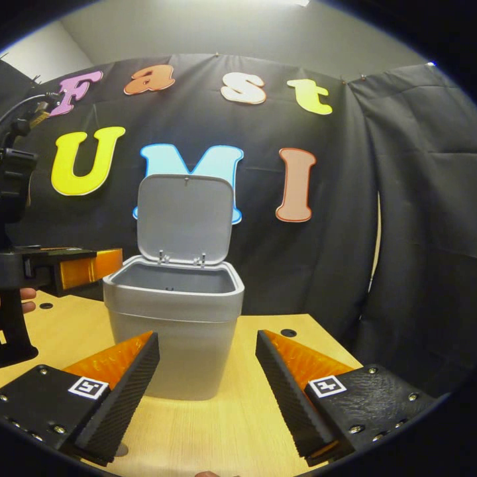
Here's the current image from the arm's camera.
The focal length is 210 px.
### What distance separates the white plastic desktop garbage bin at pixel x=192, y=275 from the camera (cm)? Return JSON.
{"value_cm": 44.9}

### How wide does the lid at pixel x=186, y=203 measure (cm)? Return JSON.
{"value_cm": 19.0}

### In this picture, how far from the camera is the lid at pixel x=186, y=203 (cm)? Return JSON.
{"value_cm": 40.4}

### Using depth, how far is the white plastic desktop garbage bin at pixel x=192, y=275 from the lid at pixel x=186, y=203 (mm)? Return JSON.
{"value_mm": 175}

